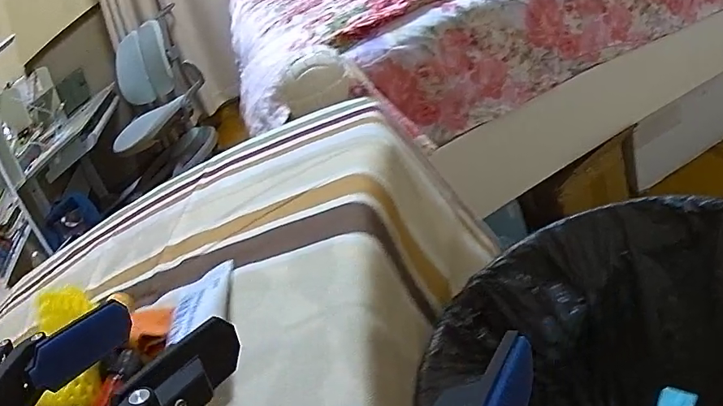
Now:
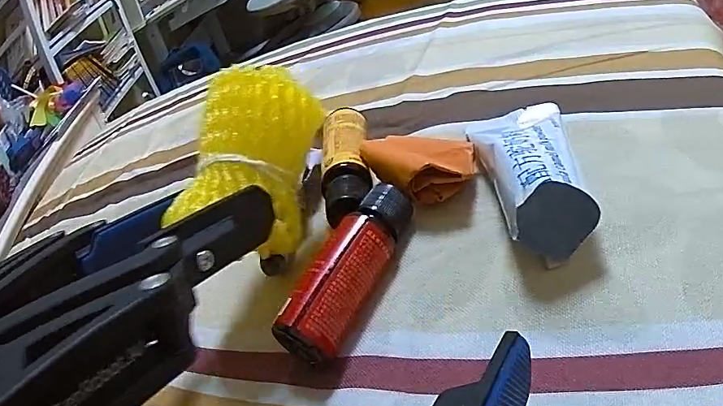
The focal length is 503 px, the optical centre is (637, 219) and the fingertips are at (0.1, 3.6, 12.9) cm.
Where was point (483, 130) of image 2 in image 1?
[186, 294]
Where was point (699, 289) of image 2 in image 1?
[278, 405]
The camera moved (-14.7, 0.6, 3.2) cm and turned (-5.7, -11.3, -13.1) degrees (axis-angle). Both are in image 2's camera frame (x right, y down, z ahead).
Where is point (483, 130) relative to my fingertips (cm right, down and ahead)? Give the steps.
Match in image 1: (186, 294)
Lens distortion: too large to triangulate
Depth ≈ 21.2 cm
Right of the camera ≈ -6.8 cm
Down from the camera ≈ -3.9 cm
From the fingertips = (right, down, depth) - fingertips = (-6.8, -3.9, 21.2) - (0.1, 3.6, 12.9) = (-6.9, -7.5, 8.3) cm
Between the fingers? no
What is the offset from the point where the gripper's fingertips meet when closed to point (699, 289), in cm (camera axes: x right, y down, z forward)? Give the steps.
Match in image 1: (278, 405)
Lens distortion: too large to triangulate
Depth ≈ 15.8 cm
Right of the camera = (x - centre x) · depth / focal length = (699 - 637) · 15.8 / 503 = 1.9 cm
Down from the camera = (y - centre y) · depth / focal length = (289 - 219) · 15.8 / 503 = 2.2 cm
From the fingertips = (right, down, depth) - fingertips = (1.9, 2.2, 15.8) - (0.1, 3.6, 12.9) = (1.8, -1.4, 2.9) cm
Between the fingers? no
